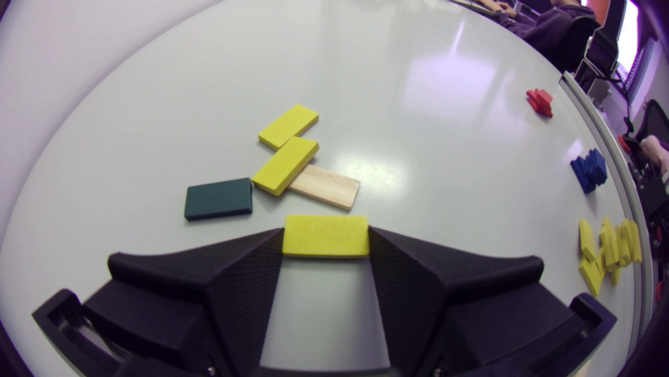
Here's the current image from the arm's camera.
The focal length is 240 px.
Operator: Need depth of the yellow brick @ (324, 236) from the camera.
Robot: 5.6 inches
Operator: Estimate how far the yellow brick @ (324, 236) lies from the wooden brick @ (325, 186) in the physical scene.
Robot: 1.3 inches
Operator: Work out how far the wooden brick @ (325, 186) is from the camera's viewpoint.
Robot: 5.2 inches
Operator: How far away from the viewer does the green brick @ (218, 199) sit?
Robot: 4.9 inches
